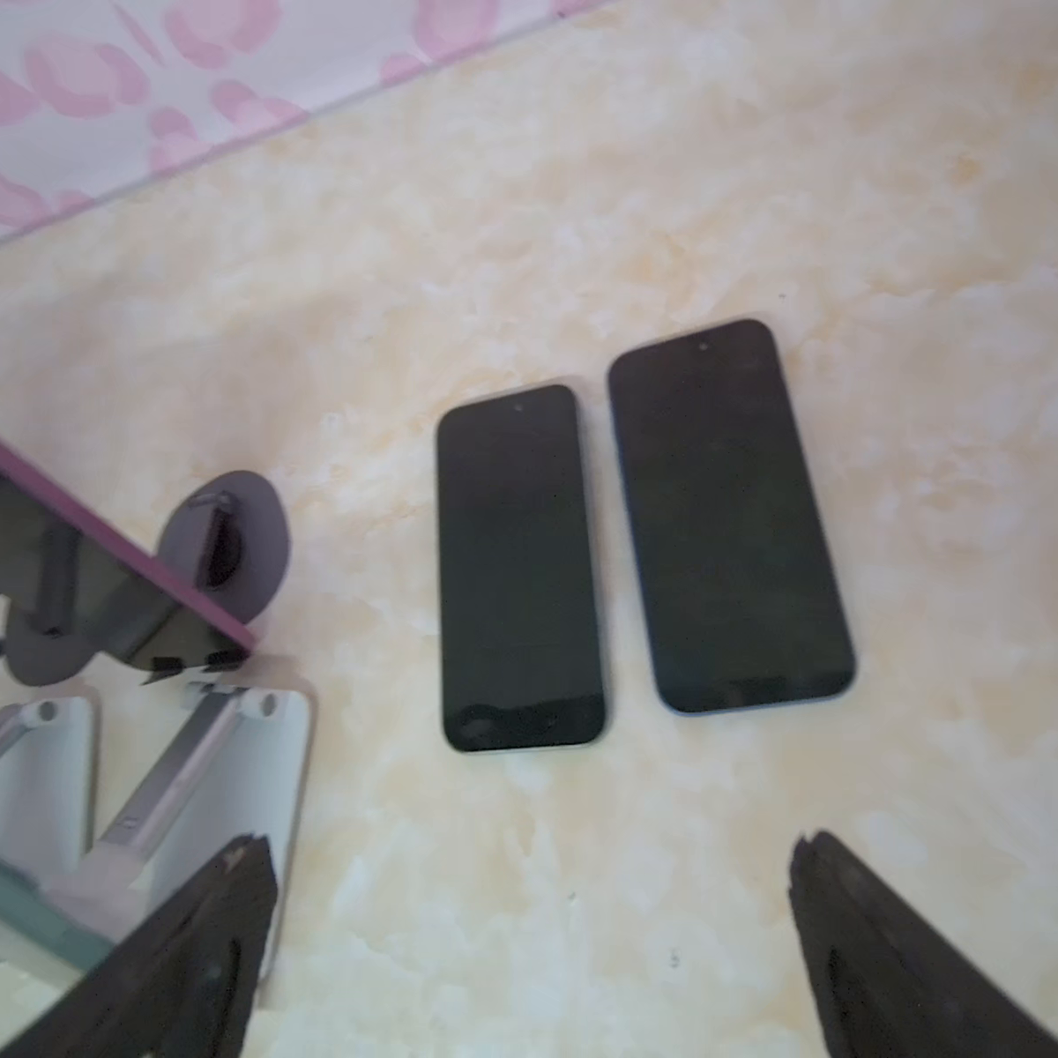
[request] To slide the blue-edged phone toward the centre of the photo, which side of it should you push on, left or right?
[reply] Right.
[request] Going by the picture, should the blue-edged phone be shifted left or right to make it more off-centre?
[reply] Right.
